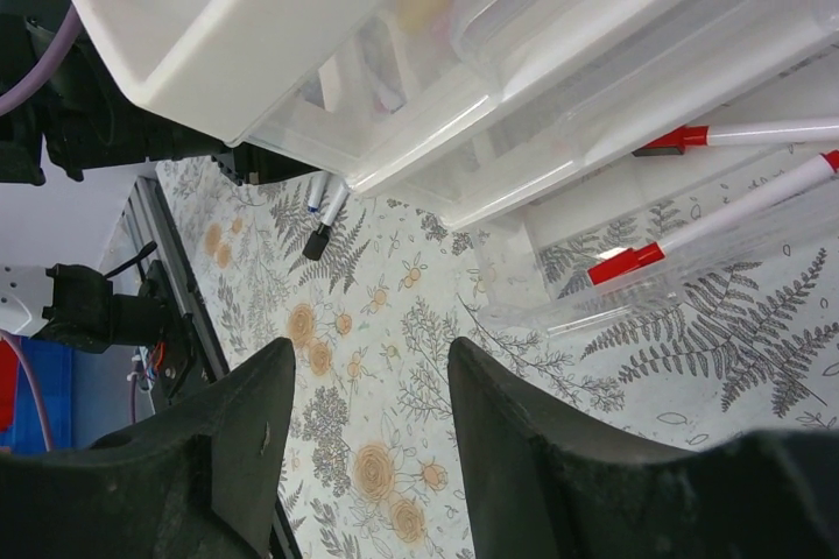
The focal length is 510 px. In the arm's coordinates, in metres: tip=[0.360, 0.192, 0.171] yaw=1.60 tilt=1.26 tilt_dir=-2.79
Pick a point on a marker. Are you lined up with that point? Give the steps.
Marker: at (802, 177)
Going straight down, the gripper lands at: (596, 374)
Error right in the image ~ 0.098 m
Error up in the image ~ 0.076 m
Image right, in the arm's axes = (cos(yaw), sin(yaw)) = (cos(1.60), sin(1.60)) = (-0.029, 1.000)
Image up, in the arm's axes = (-sin(yaw), cos(yaw)) = (-1.000, -0.029)
Move = error right * image right + error up * image up = 0.098 * (-0.029, 1.000) + 0.076 * (-1.000, -0.029) = (-0.079, 0.096) m
Goal = tip + move = (0.360, 0.192) + (-0.079, 0.096) = (0.281, 0.288) m
Distance to move = sqrt((-0.079)**2 + 0.096**2) = 0.124 m
Lined up (within 0.02 m)? 0.124 >= 0.02, so no
